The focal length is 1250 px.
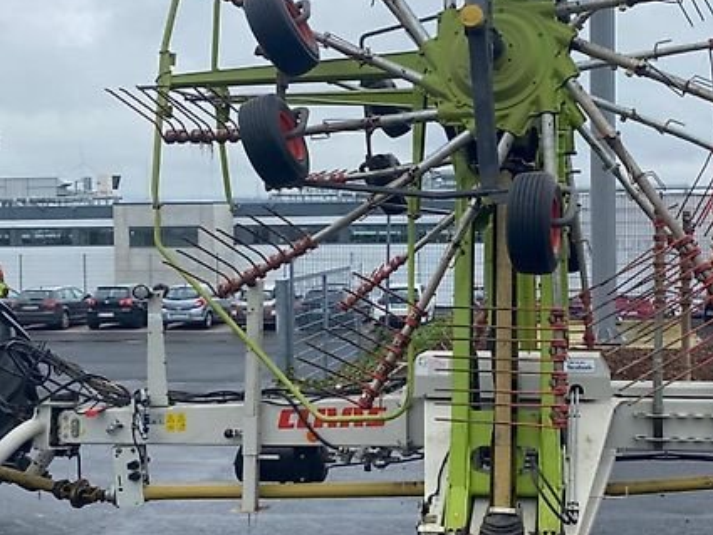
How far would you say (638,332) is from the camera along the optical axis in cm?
552

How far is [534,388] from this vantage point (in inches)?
207

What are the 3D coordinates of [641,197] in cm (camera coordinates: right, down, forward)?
(121, -30, 522)

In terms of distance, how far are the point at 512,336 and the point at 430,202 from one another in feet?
2.57

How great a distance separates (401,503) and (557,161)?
355 centimetres

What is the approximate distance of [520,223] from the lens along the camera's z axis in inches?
174

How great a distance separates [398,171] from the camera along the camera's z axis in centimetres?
551

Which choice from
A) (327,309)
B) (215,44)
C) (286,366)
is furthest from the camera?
(286,366)

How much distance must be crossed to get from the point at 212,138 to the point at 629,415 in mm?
2251

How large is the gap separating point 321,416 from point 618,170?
5.73ft

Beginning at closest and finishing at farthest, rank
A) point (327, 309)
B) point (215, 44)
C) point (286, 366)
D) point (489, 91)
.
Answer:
point (489, 91) → point (215, 44) → point (327, 309) → point (286, 366)

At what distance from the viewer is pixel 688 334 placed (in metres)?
5.21

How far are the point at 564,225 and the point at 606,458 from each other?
4.38 feet

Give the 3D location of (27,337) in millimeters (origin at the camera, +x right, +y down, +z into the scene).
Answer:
(-1902, 407, 7501)

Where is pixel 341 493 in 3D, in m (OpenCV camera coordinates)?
(-0.06, 1.01, 5.60)

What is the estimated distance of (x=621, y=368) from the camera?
232 inches

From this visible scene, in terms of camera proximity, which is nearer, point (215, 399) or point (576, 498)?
point (576, 498)

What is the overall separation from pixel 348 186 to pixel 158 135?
3.69 ft

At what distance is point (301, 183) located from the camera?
16.3ft

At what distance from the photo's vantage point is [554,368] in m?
5.00

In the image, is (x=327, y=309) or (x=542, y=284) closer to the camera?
(x=542, y=284)

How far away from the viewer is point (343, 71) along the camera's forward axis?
5577 millimetres

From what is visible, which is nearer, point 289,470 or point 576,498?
point 576,498
